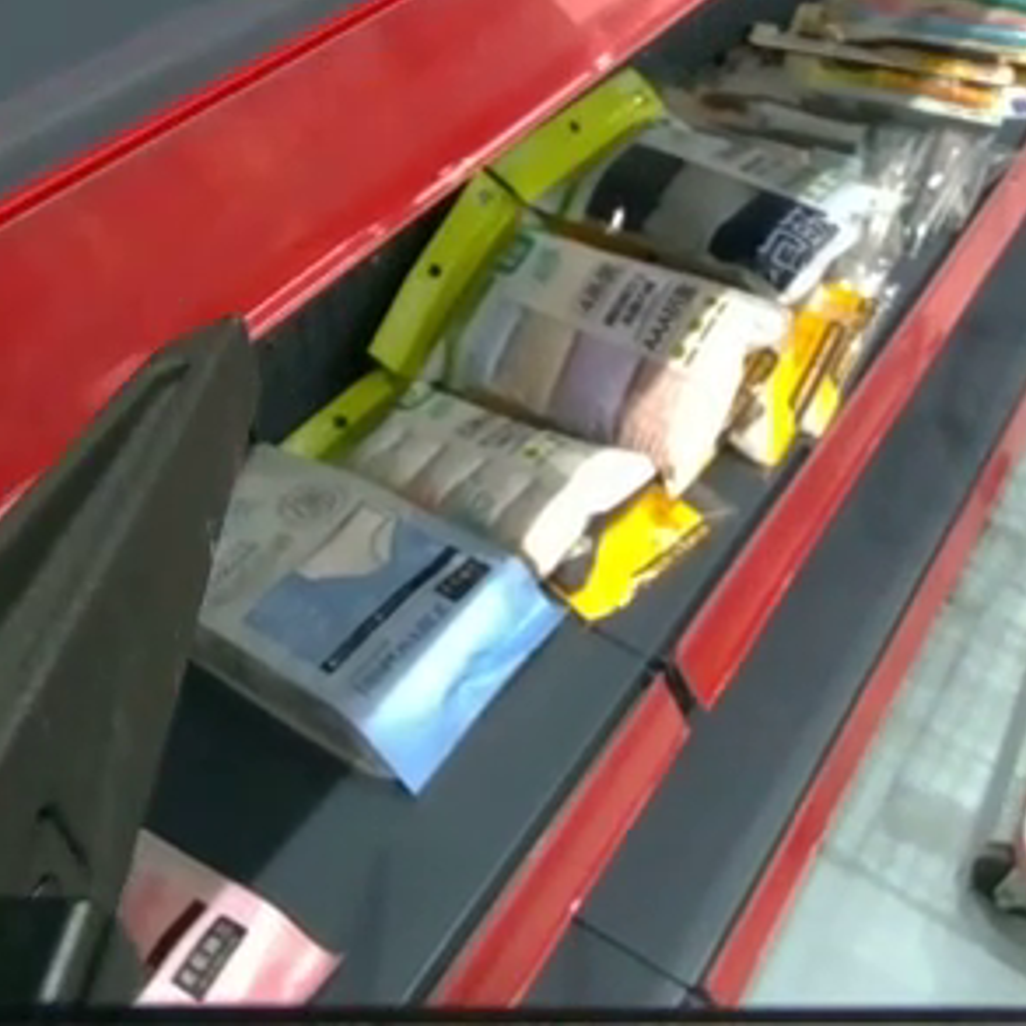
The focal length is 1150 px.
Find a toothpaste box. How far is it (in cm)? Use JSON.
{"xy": [372, 618], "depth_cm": 56.0}
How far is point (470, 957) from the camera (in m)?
0.498
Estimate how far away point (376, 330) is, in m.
0.774
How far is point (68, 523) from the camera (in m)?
0.095
